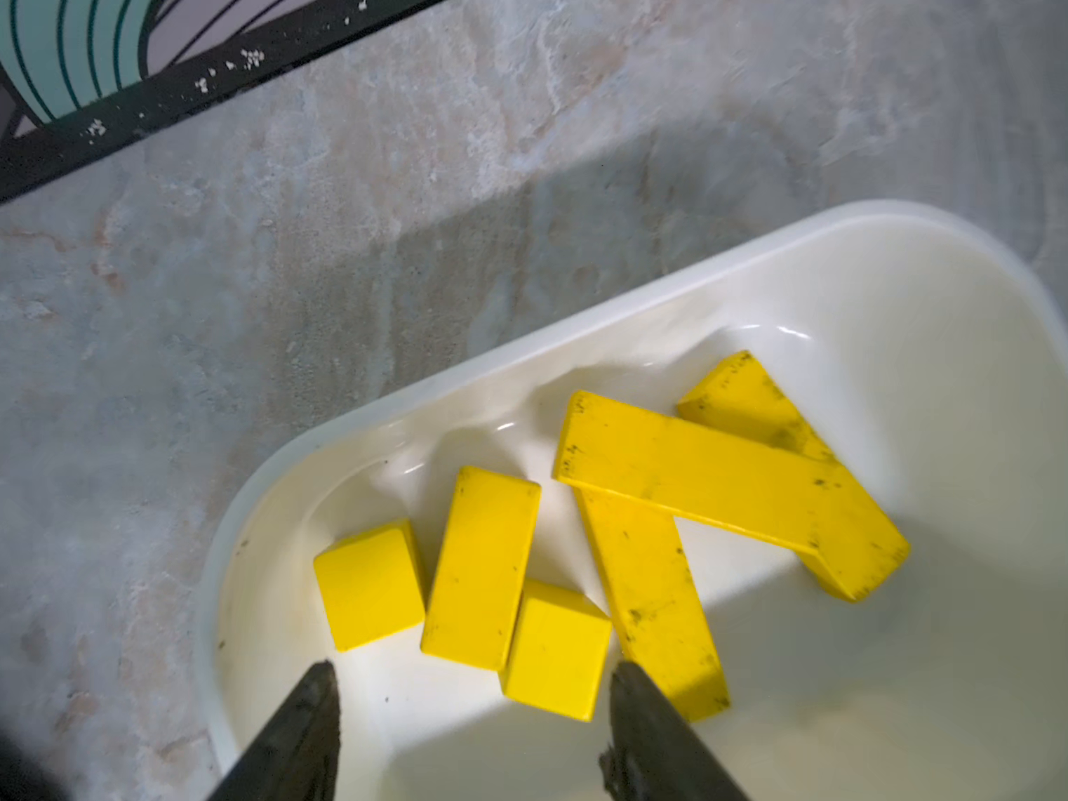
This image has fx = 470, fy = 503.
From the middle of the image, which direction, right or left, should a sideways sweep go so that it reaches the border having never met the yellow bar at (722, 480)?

left

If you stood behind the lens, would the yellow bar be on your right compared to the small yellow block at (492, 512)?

yes

